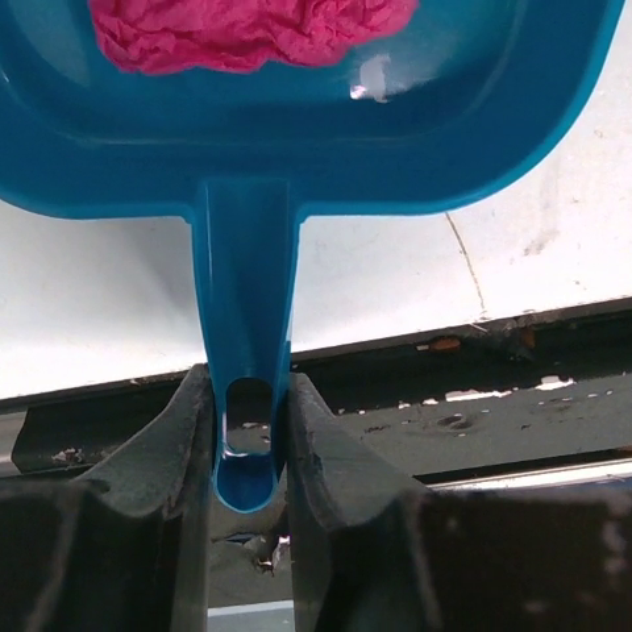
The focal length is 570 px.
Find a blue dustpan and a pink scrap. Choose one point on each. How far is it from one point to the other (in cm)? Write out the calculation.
Blue dustpan: at (398, 132), depth: about 12.0 cm
Pink scrap: at (161, 36), depth: about 10.6 cm
Difference in the image plane: about 5.0 cm
Depth difference = 12.0 - 10.6 = 1.4 cm
Total distance = sqrt(difference in the image plane^2 + depth difference^2) = sqrt(5.0^2 + 1.4^2) = 5.2 cm
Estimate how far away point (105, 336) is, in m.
0.158
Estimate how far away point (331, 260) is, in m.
0.145
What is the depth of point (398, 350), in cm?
17.2
